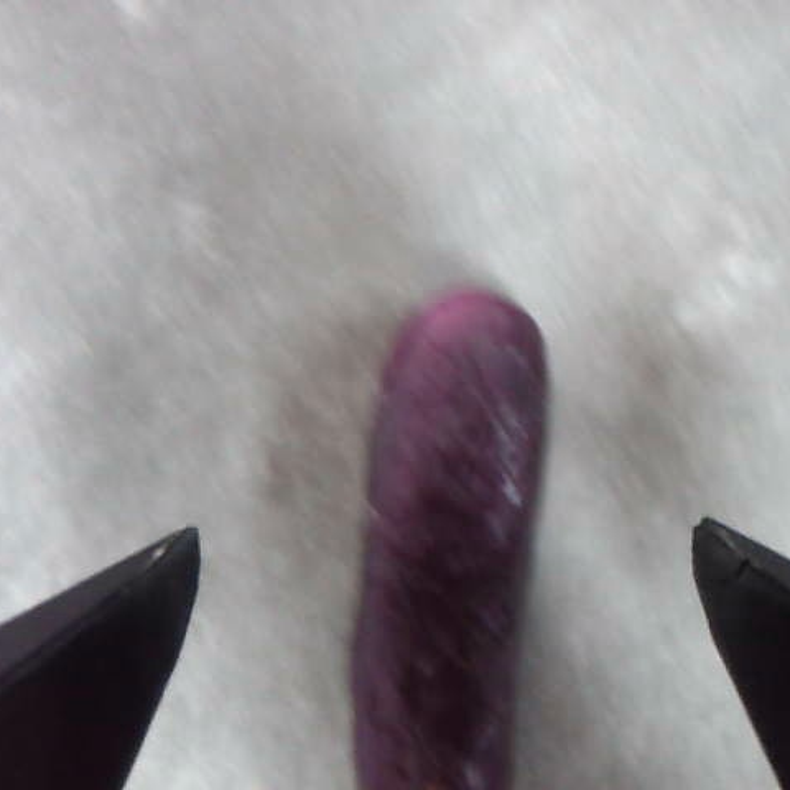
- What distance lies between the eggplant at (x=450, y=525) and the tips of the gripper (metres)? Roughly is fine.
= 0.03
